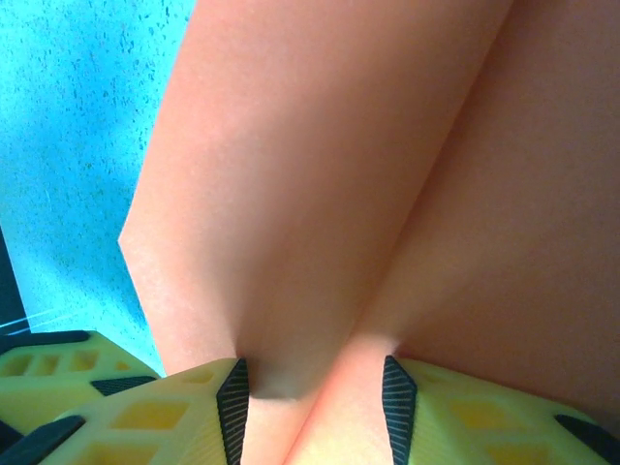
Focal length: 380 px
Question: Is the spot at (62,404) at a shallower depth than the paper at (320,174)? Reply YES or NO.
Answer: NO

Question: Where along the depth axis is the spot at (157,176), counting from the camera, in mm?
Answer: Looks like 99 millimetres.

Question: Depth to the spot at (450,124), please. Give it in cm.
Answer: 6.9 centimetres, roughly.

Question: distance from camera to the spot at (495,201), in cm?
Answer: About 6.8 centimetres.

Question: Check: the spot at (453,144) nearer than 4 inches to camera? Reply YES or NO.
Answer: YES

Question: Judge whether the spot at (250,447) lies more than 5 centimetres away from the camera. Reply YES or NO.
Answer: YES

